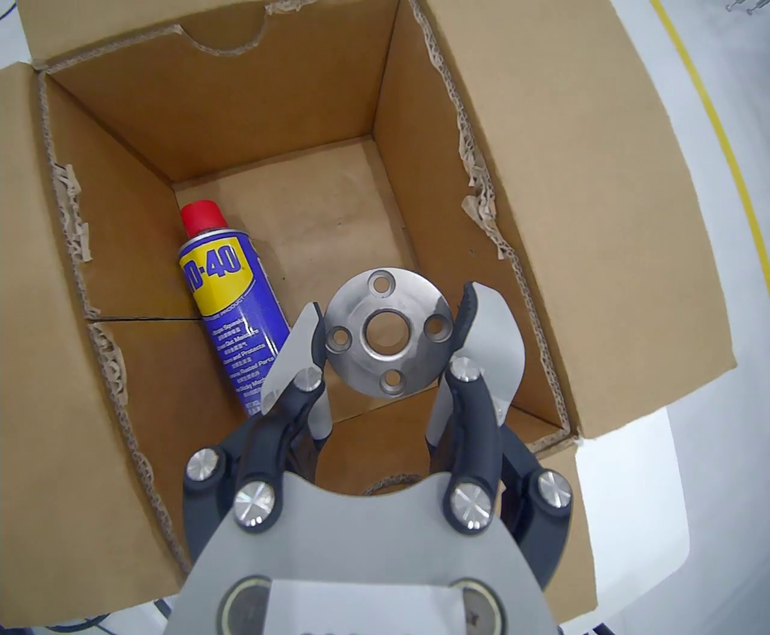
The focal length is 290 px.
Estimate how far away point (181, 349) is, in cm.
20.0
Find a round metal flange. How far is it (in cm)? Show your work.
Position in the image: (388, 290)
Endpoints: (384, 267), (393, 397)
Apparent size = sqrt((393 - 384)^2 + (397 - 267)^2) = 130 px
Physical size ≈ 5.5 cm
Distance from the camera = focal length * physical size / apparent size = 290 * 5.5 / 130 = 12.3 cm
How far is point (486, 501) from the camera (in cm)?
5.6
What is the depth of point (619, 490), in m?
0.34
